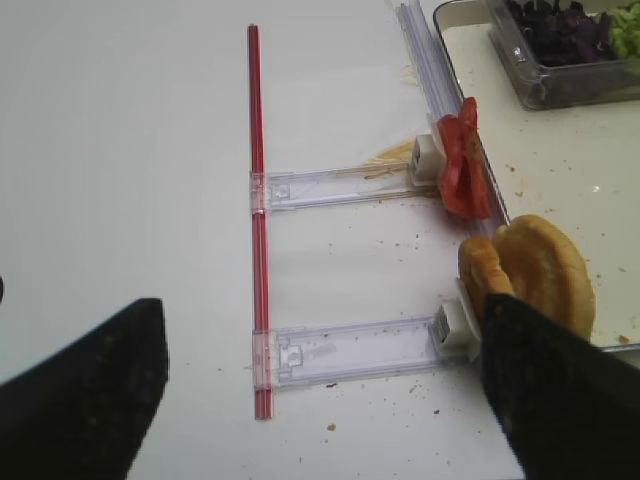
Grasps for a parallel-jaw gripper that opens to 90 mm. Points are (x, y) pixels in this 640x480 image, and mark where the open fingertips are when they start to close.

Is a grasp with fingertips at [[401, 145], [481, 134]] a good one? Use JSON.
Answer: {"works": true}

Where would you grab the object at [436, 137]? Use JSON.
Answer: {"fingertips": [[405, 170], [489, 165]]}

